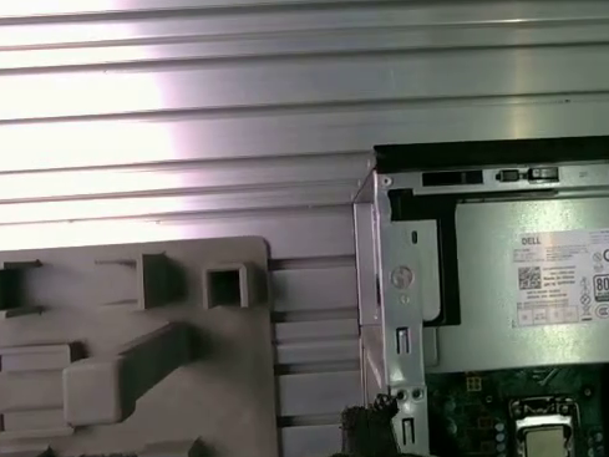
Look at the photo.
### For this image, is the camera closer to pixel x=447, y=64 or not, when compared with pixel x=518, y=192? (yes/no)
No

### If I'm looking through this camera, how far away is pixel x=26, y=1, in inches? Just the number.
15.6

### Estimate how far the grey plastic fixture tray at pixel x=238, y=366 lies from pixel x=432, y=57 in the physical scene. Give it in inches. Just the number.
11.0

